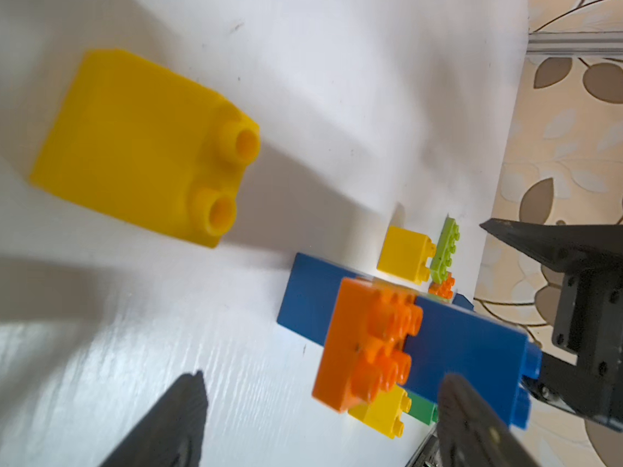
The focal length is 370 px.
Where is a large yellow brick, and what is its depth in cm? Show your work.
Pixel: (146, 153)
Edge pixels: (123, 221), (181, 75)
Apparent size = sqrt((181 - 123)^2 + (221 - 75)^2) = 157 px
Real size ≈ 3.2 cm
Distance = focal length * real size / apparent size = 370 * 3.2 / 157 = 7.5 cm
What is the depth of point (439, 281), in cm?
40.0
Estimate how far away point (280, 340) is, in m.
0.173
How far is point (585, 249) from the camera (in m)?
0.256
